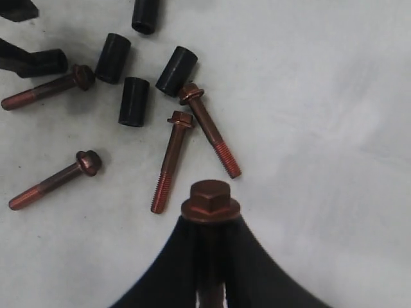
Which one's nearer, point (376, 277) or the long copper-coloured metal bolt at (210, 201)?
The long copper-coloured metal bolt at (210, 201).
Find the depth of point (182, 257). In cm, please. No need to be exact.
Approx. 8 centimetres.
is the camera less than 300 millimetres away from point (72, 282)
Yes.
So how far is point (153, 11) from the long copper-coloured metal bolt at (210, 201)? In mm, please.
Approx. 180 millimetres.
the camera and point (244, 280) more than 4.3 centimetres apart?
Yes.
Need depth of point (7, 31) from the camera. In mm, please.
Approx. 247 millimetres.
